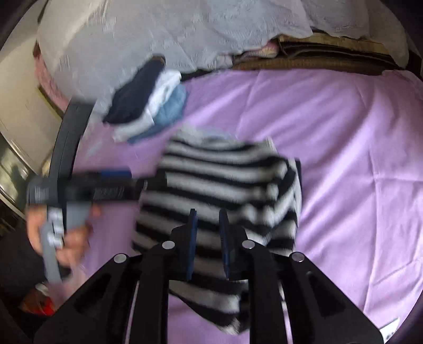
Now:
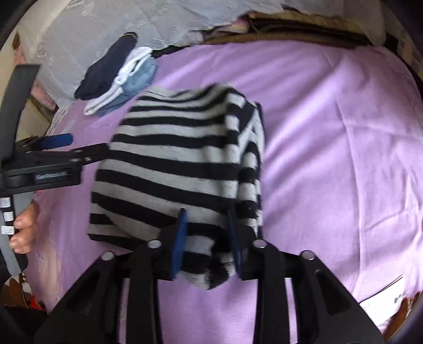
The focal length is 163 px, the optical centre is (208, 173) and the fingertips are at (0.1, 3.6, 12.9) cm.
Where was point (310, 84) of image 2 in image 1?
[346, 130]
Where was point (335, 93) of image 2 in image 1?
[368, 140]
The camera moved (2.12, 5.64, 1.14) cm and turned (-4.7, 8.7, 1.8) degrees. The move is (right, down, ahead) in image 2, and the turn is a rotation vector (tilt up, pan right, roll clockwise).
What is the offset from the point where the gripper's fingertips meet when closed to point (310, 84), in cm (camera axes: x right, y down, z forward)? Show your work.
Match in image 1: (346, 130)
Lens distortion: too large to triangulate
Depth by eye ~ 20.2 cm
Right of the camera ~ 16.9 cm
Down from the camera ~ -14.7 cm
Offset = (right, down, depth) - fingertips = (16.9, -14.7, 20.2) - (0.1, 3.6, 12.9) = (16.8, -18.3, 7.3) cm
Would the fingertips close on that exact spot? no
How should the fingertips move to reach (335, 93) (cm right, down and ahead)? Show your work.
Match in image 1: (368, 140)
Lens distortion: too large to triangulate
Depth by eye ~ 18.0 cm
Right of the camera ~ 20.7 cm
Down from the camera ~ -13.0 cm
Offset = (right, down, depth) - fingertips = (20.7, -13.0, 18.0) - (0.1, 3.6, 12.9) = (20.6, -16.6, 5.1) cm
Would the fingertips close on that exact spot? no
